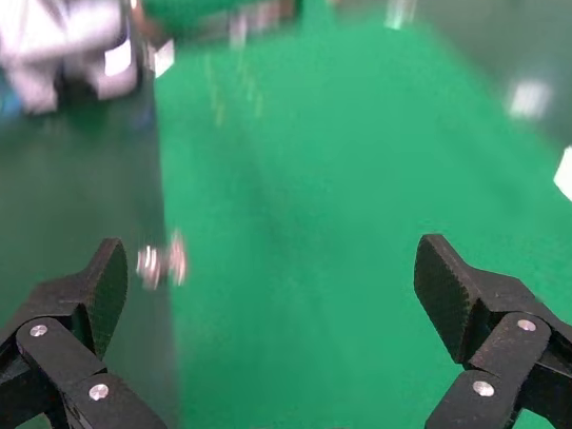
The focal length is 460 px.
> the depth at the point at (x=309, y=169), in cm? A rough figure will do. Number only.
70
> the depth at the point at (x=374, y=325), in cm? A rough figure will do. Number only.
53
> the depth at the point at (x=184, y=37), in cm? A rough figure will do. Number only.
126
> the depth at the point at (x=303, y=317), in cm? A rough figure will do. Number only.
54
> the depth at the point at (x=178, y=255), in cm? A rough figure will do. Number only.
62
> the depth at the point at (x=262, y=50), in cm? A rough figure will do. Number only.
95
